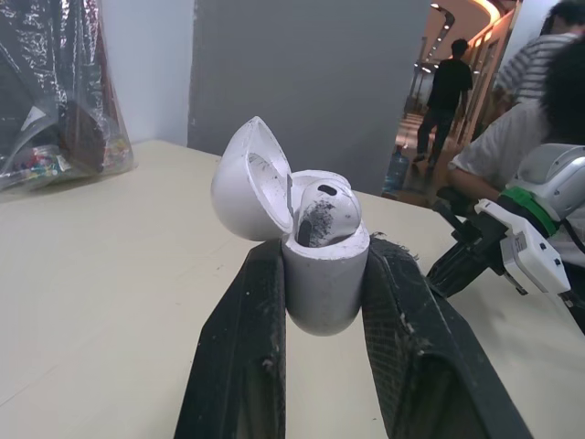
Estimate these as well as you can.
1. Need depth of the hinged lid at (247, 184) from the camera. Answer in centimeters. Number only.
7.8
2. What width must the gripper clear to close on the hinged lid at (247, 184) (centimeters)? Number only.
1.9
